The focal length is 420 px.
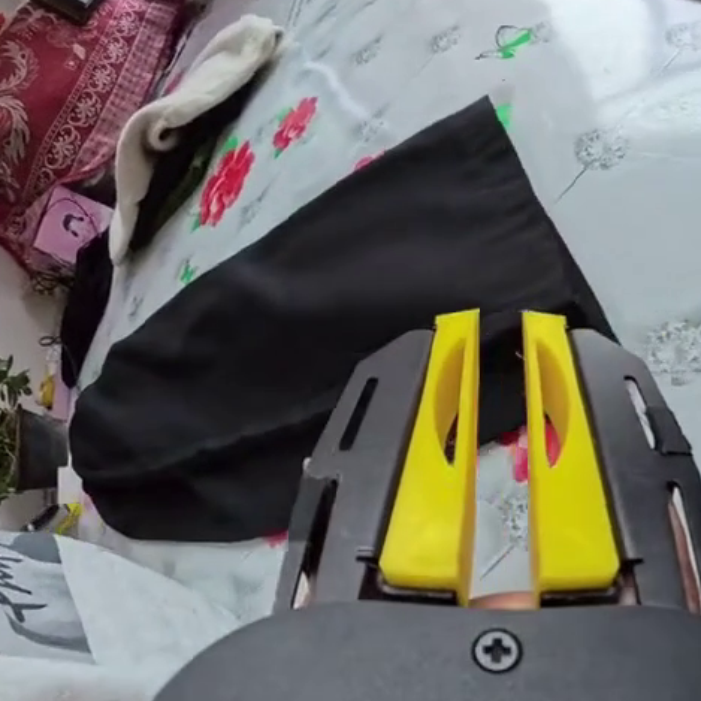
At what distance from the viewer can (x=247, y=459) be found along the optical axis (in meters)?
0.319

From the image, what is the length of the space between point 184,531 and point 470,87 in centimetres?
44.5

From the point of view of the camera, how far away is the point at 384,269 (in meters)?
0.248

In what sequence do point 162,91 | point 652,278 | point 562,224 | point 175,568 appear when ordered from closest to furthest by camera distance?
point 652,278 < point 562,224 < point 175,568 < point 162,91

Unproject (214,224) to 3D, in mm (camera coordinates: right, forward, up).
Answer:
(-165, 482, 142)

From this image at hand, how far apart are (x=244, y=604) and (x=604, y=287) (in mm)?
340

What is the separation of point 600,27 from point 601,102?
0.069 metres

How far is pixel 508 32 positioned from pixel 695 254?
8.56 inches

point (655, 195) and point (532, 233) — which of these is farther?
point (532, 233)

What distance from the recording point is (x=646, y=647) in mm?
36

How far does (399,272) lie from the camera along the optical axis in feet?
0.786

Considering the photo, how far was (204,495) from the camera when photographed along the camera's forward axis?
1.156 ft

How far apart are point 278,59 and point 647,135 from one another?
0.525 meters

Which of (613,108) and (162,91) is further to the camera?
(162,91)

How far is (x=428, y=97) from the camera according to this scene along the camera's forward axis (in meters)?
0.271

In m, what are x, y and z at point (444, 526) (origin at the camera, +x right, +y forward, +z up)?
(0.014, 0.066, -0.030)

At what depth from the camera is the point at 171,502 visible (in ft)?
1.298

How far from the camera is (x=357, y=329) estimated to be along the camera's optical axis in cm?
25.8

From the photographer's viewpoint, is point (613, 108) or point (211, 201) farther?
point (211, 201)

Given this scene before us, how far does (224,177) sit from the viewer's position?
0.501 meters

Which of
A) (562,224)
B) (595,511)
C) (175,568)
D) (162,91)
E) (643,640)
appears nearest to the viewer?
(643,640)

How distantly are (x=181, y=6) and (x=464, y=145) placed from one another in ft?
4.985

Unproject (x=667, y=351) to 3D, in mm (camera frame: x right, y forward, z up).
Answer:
(126, 135, -2)
